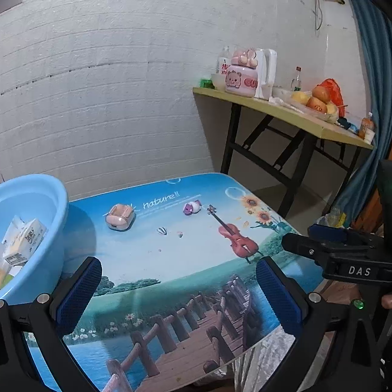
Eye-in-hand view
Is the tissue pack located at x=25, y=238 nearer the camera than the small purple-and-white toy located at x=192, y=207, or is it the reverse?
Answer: The tissue pack
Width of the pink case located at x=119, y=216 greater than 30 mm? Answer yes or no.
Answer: Yes
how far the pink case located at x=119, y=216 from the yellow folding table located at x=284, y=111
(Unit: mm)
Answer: 424 mm
